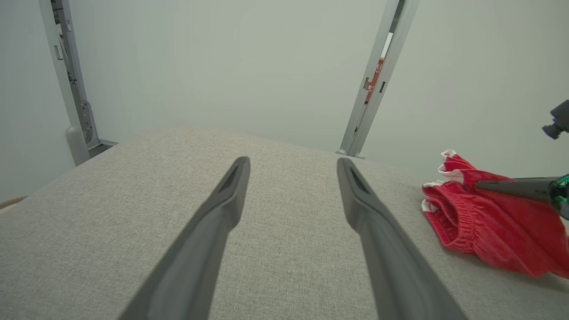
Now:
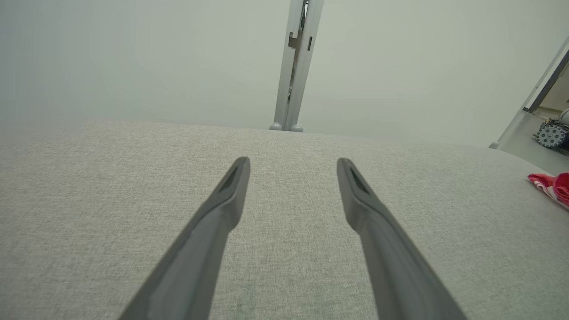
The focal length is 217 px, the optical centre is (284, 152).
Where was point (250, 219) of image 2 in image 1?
[339, 211]
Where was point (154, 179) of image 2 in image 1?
[276, 176]
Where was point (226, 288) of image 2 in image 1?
[329, 245]
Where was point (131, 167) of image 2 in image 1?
[261, 167]
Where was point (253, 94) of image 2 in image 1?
[326, 124]
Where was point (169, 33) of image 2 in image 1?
[271, 71]
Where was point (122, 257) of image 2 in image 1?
[269, 215]
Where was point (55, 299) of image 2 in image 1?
[239, 228]
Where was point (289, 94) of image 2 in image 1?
[357, 127]
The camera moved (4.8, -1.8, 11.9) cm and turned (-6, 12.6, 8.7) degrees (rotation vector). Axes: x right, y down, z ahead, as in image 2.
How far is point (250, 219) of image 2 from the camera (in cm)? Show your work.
Match in image 1: (339, 211)
Lens distortion: small
Corrected for the turn = (339, 211) rotated by (6, -12.6, -8.7) degrees = (296, 181)
Disparity in x = 296 - 250 = 46 px
Pixels from centre = 296 - 284 = 12 px
Depth = (focal length × move right - pixels from centre × move ahead) / disparity = (217 × 4.8 - 12 × 11.9) / 46 = (1041.6 - 142.8) / 46 = 898.8 / 46 = 19.5 cm
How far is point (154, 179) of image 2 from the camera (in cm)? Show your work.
Match in image 1: (276, 176)
Lens distortion: small
Corrected for the turn = (276, 176) rotated by (6, -12.6, -8.7) degrees = (230, 158)
Disparity in x = 230 - 154 = 76 px
Pixels from centre = 230 - 284 = -54 px
Depth = (focal length × move right - pixels from centre × move ahead) / disparity = (217 × 4.8 - (-54) × 11.9) / 76 = (1041.6 - (-642.6)) / 76 = 1684.2 / 76 = 22.2 cm
